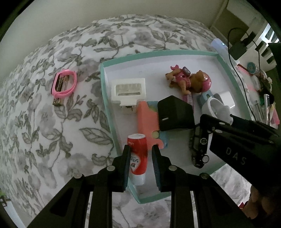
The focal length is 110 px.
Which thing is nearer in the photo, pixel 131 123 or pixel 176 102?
pixel 176 102

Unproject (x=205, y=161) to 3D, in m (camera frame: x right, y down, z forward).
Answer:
(0.093, 0.058, 0.126)

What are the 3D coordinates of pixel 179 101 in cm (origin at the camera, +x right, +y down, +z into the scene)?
(5.0, -2.5, 13.2)

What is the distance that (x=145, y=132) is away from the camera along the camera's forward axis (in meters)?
0.145

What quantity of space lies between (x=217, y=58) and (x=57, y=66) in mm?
426

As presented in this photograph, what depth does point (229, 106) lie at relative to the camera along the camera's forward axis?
0.155 metres

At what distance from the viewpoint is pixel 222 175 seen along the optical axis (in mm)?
153

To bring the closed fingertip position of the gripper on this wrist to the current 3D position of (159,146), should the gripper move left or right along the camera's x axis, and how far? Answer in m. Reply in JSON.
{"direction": "right", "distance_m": 0.027}

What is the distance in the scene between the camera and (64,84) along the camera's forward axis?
0.175m

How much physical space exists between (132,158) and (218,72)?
29.0 cm

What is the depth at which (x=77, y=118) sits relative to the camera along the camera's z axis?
170mm

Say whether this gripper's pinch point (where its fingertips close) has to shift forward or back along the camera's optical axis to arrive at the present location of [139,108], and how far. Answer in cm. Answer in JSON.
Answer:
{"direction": "forward", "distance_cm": 2.4}

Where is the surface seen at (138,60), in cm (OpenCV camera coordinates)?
(-0.3, -11.5, 18.3)

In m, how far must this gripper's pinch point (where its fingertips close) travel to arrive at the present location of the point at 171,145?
0.060

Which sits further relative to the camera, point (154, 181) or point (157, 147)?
point (154, 181)

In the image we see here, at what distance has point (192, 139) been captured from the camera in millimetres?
149

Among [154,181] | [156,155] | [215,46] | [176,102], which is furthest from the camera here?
[215,46]

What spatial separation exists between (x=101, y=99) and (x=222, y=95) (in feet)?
0.747

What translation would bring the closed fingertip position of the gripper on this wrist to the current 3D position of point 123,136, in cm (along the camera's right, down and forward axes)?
(-2.4, -1.0, 3.4)

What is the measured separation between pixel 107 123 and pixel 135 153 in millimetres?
77

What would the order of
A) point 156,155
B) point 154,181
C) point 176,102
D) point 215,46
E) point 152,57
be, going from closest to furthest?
1. point 156,155
2. point 176,102
3. point 154,181
4. point 152,57
5. point 215,46

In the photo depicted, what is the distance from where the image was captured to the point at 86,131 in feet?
0.544

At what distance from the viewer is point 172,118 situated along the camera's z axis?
0.419 feet

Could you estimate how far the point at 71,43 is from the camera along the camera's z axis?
0.711 ft

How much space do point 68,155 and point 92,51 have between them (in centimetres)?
23.4

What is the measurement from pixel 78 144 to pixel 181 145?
0.172 meters
